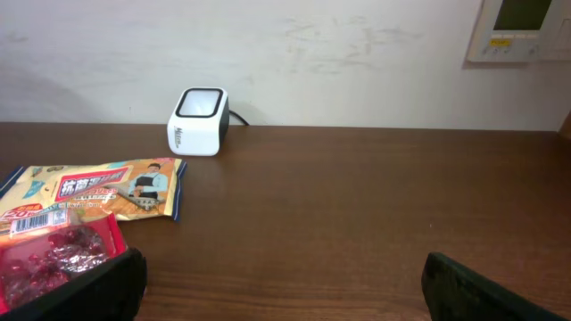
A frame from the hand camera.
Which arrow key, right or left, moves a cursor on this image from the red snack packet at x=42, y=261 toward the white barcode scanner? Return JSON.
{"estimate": "right"}
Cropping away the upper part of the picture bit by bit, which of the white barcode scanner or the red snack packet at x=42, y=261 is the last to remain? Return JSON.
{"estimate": "the red snack packet"}
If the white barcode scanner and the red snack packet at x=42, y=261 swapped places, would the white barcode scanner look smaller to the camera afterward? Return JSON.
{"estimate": "no"}
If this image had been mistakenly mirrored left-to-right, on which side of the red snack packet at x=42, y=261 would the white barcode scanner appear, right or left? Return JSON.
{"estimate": "left"}
